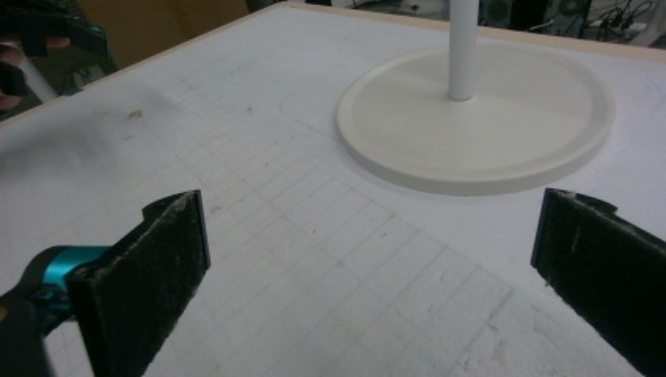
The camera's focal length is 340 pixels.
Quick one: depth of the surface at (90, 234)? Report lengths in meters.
~0.261 m.
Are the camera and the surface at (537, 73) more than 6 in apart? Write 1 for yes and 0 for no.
1
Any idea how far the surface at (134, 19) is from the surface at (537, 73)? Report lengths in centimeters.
~186.1 cm.
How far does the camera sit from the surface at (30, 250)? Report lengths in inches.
~10.3 in.
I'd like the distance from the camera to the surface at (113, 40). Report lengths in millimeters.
~1599 mm.
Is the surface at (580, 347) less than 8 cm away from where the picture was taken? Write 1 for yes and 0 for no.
0
